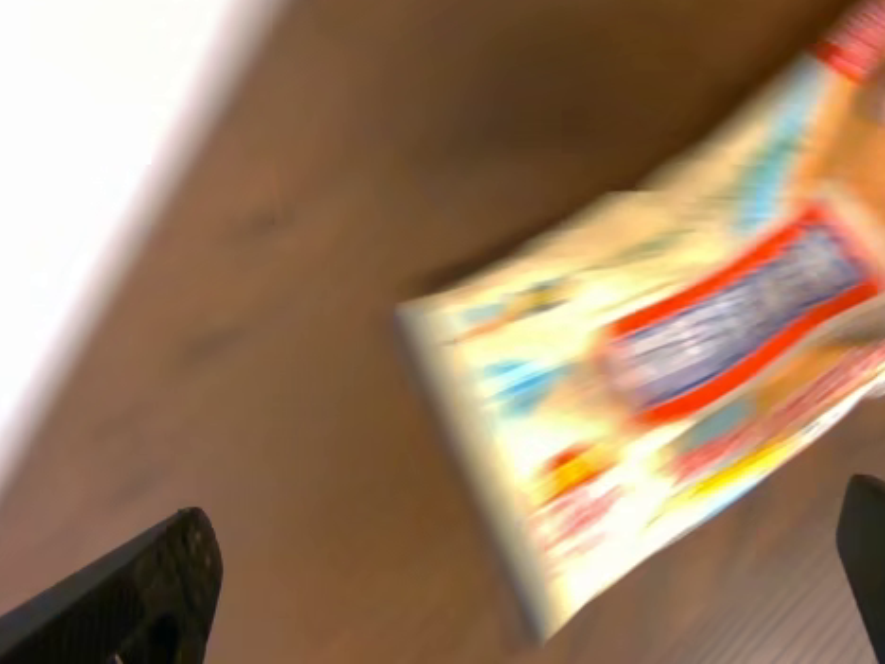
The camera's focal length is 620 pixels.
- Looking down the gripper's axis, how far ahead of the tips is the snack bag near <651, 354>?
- Estimated 14.8 cm.
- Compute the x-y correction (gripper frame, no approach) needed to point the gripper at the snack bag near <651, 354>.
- To center the snack bag near <651, 354> on the tool axis, the gripper moves 5.6 cm right and 4.4 cm down.
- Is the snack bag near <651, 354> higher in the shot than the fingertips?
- Yes.
